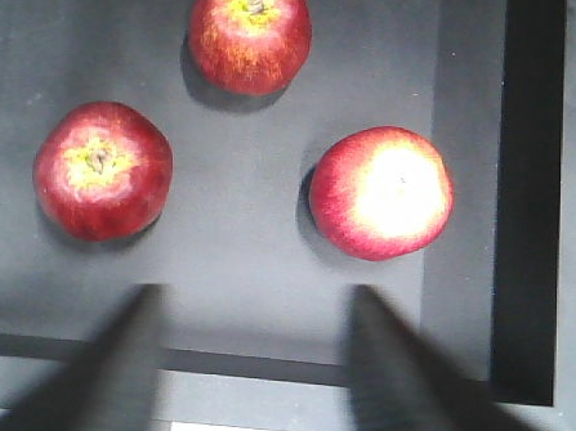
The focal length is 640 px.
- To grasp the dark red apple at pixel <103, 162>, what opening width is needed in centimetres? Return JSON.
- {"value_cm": 7.1}
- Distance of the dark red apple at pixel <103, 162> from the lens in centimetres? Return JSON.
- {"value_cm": 32.2}
